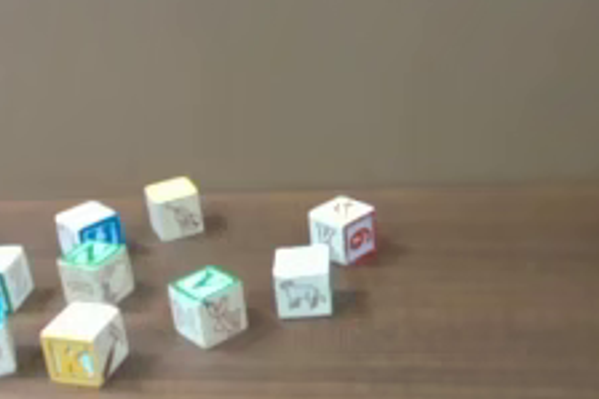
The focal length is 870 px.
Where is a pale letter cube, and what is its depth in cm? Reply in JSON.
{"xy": [209, 314], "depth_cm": 46.5}
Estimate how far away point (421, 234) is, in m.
0.571
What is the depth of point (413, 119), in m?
0.629
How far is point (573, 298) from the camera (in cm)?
48.5
